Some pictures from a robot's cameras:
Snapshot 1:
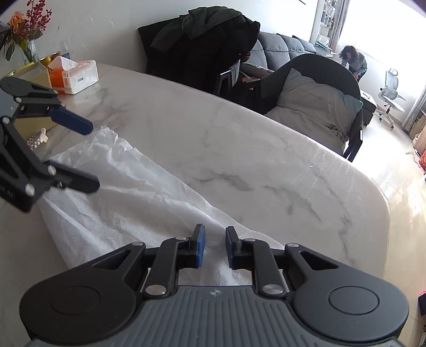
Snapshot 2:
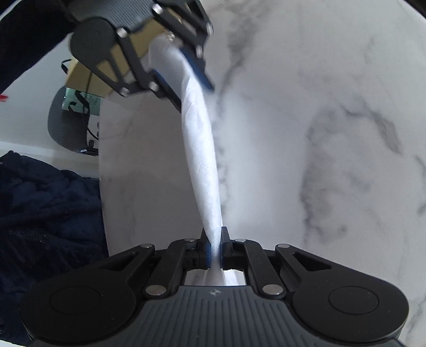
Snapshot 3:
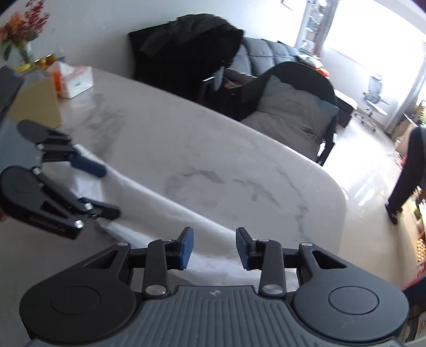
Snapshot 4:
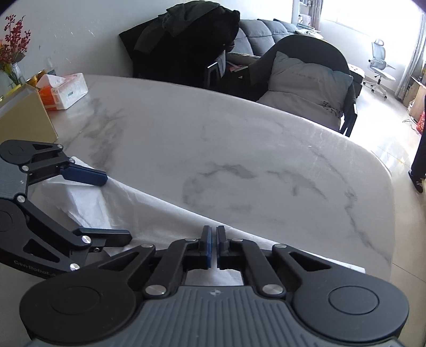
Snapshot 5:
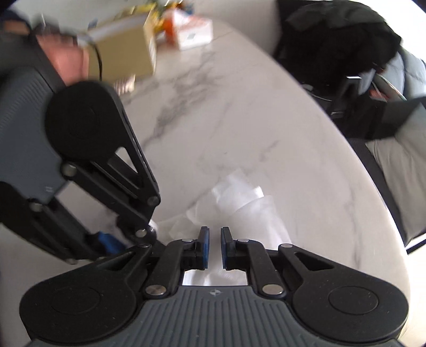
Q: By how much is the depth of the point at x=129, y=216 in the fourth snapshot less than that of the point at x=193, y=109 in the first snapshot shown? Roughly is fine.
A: 0.14 m
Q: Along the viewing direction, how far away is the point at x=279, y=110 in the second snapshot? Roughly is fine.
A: 0.17 m
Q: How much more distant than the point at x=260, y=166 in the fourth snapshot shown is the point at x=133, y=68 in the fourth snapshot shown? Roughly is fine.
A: 0.73 m
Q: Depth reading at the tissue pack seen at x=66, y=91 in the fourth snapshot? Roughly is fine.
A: 0.36 m
